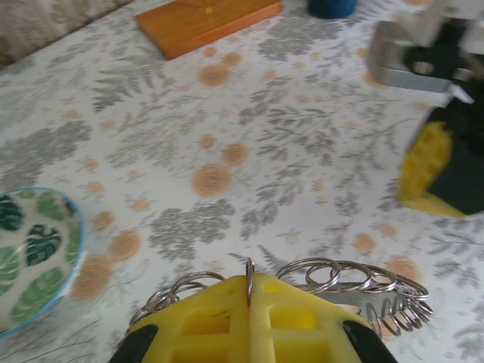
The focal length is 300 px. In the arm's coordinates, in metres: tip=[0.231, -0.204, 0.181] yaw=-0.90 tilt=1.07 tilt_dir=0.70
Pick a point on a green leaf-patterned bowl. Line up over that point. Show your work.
Green leaf-patterned bowl: at (42, 226)
Where the gripper would land: (262, 348)
Error right in the image ≈ -0.202 m
Error up in the image ≈ 0.100 m
Image right, in the arm's axes = (cos(yaw), sin(yaw)) = (cos(-0.90), sin(-0.90)) = (0.622, -0.783)
Image up, in the arm's axes = (-sin(yaw), cos(yaw)) = (0.783, 0.622)
Move = error right * image right + error up * image up = -0.202 * (0.622, -0.783) + 0.100 * (0.783, 0.622) = (-0.047, 0.220) m
New position = tip + move = (0.231, -0.204) + (-0.047, 0.220) = (0.184, 0.016) m
Length of the move = sqrt((-0.047)^2 + 0.220^2) = 0.225 m
Already lined up (within 0.02 m)? 0.225 >= 0.02, so no
